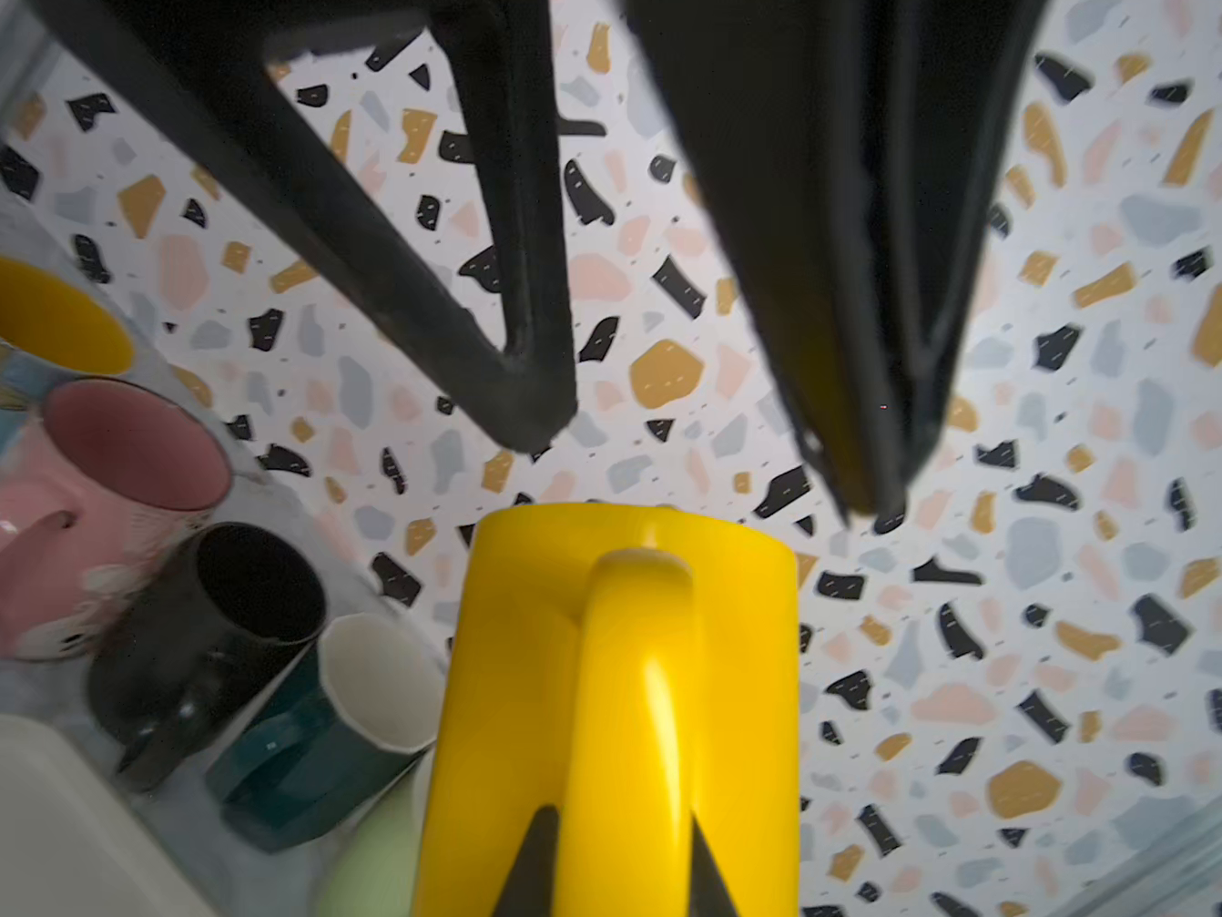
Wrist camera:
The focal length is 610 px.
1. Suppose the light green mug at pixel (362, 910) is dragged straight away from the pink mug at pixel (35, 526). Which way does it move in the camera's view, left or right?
right
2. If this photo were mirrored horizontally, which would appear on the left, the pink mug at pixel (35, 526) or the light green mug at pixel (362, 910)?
the light green mug
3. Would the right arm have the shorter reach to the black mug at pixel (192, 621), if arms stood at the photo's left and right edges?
no
